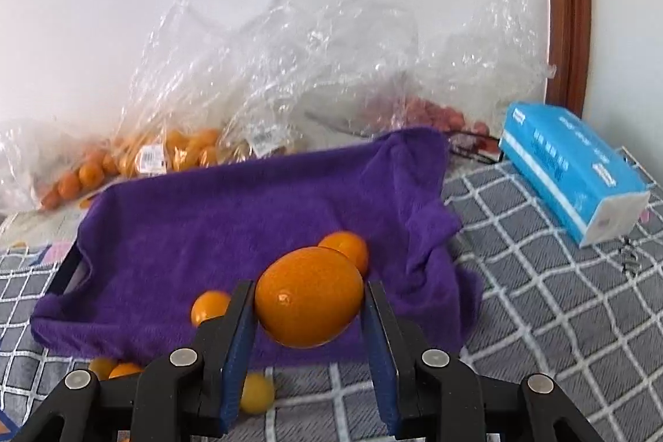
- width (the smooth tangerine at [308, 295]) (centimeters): 3.5
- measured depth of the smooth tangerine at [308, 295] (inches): 3.9
